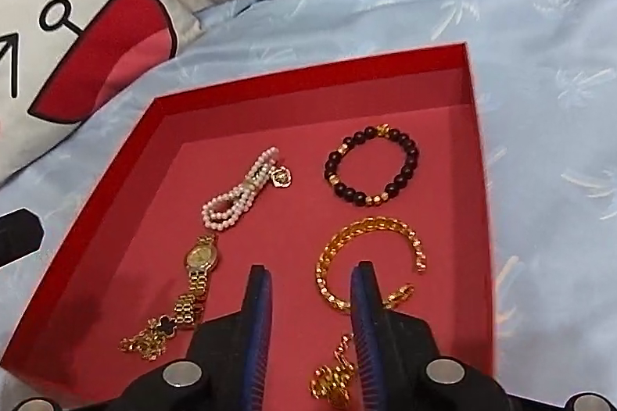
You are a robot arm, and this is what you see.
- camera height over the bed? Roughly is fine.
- The camera is at 207 mm.
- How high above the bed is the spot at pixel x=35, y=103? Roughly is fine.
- It's 57 mm up.
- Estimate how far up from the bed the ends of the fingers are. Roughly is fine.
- I'd estimate 98 mm.
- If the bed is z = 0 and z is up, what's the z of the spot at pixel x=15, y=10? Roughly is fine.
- Its height is 147 mm.
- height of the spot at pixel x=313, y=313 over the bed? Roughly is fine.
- Its height is 0 mm.
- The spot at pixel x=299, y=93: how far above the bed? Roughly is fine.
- Its height is 27 mm.
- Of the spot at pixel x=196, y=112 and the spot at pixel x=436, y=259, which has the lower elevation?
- It's the spot at pixel x=436, y=259.
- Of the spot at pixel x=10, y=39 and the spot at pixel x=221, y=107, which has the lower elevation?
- It's the spot at pixel x=221, y=107.
